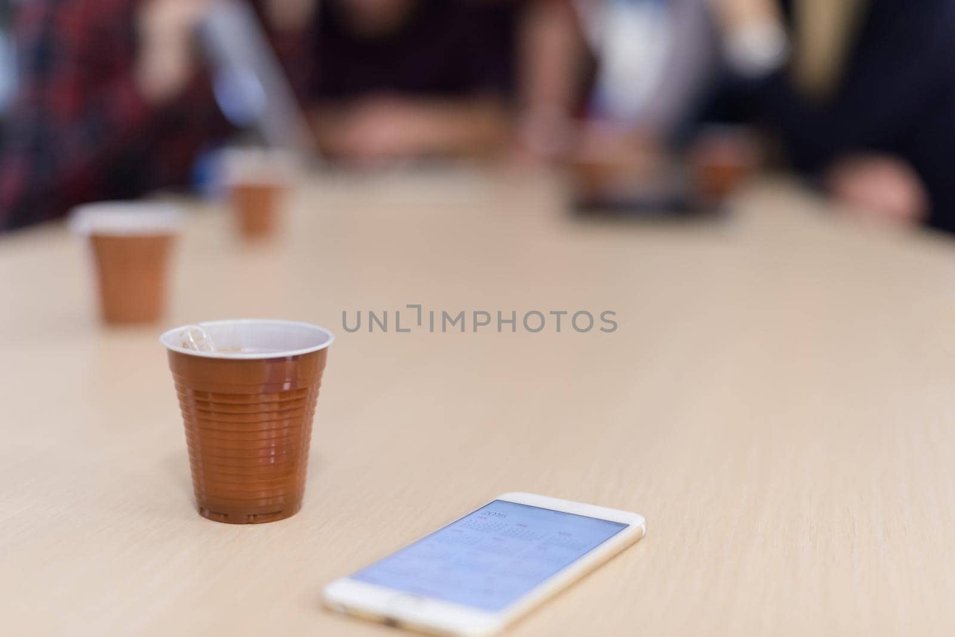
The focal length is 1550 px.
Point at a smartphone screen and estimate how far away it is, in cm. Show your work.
Position in the image: (490, 555)
Endpoints: (351, 578), (625, 525)
Span in pixels = sqrt((625 - 351)^2 + (578 - 525)^2) = 279 px
True span ≈ 10.7 cm
Distance from the camera = focal length * true span / span in pixels = 1550 * 10.7 / 279 = 59.4 cm
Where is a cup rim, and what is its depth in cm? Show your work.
Position in the image: (246, 355)
Endpoints: (160, 342), (333, 337)
Span in pixels = sqrt((333 - 160)^2 + (342 - 337)^2) = 173 px
True span ≈ 7.1 cm
Distance from the camera = focal length * true span / span in pixels = 1550 * 7.1 / 173 = 63.6 cm
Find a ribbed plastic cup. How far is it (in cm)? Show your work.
Position in the image: (249, 413)
Endpoints: (243, 523), (251, 319)
Span in pixels = sqrt((251 - 243)^2 + (523 - 319)^2) = 204 px
True span ≈ 8.2 cm
Distance from the camera = focal length * true span / span in pixels = 1550 * 8.2 / 204 = 62.3 cm
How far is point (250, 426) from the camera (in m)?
0.613
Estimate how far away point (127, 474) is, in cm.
68.6
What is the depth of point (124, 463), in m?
0.701
